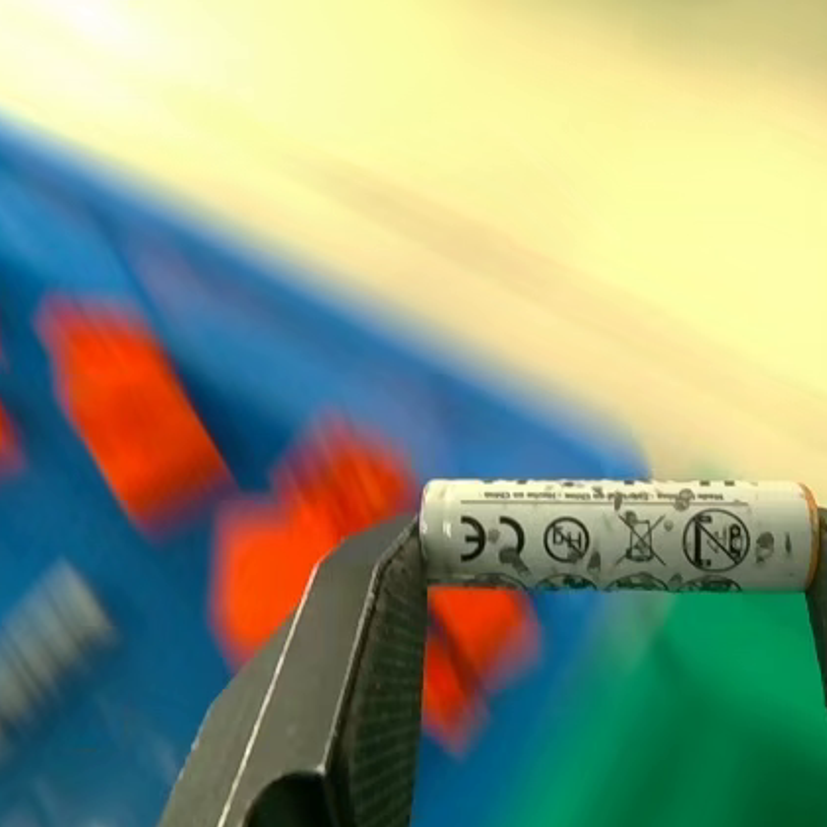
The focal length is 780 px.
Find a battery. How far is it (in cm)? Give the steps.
Pixel: (617, 536)
Edges: (418, 533), (817, 537)
Apparent size = √((817 - 418)² + (537 - 533)²) = 399 px
Actual size ≈ 4.7 cm
Distance = focal length × actual size / apparent size = 780 × 4.7 / 399 = 9.2 cm
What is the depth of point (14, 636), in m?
0.203
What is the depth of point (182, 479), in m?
0.218
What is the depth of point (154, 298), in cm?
24.5
